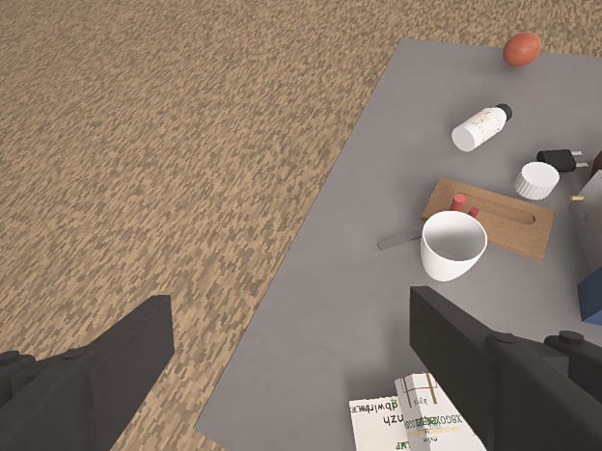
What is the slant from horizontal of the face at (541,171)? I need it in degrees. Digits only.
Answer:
0
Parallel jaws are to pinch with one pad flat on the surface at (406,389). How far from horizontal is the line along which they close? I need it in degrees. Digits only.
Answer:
21
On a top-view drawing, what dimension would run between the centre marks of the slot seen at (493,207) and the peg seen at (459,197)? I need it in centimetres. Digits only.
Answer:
5.2
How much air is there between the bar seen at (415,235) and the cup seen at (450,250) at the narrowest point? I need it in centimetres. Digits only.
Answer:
2.3
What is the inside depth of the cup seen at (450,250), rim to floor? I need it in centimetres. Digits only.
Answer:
7.6
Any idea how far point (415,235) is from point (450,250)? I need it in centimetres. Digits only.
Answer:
4.8
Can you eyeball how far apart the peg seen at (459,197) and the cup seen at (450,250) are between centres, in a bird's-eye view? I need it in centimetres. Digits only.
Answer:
8.1
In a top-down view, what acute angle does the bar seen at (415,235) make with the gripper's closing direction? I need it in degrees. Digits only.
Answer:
14
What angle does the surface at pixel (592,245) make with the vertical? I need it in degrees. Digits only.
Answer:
0
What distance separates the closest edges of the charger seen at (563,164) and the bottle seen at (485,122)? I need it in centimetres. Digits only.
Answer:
6.2
